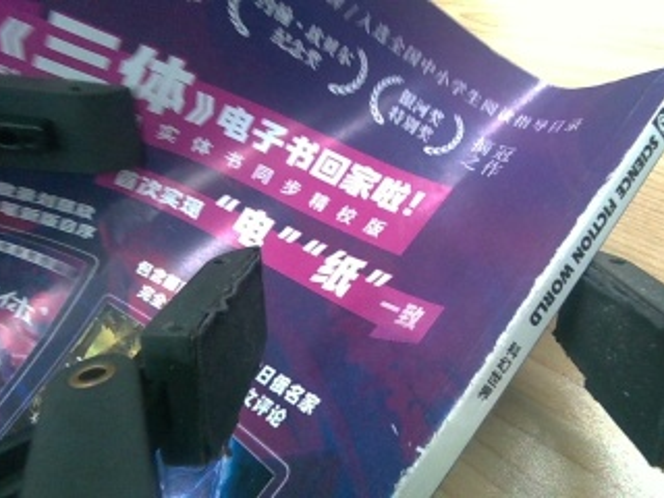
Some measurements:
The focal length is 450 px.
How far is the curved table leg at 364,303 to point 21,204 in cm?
I can't see the curved table leg here.
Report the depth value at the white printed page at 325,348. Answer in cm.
I don't see any white printed page in this image.
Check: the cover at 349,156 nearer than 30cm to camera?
Yes
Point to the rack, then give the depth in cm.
This image doesn't seem to have a rack in it.
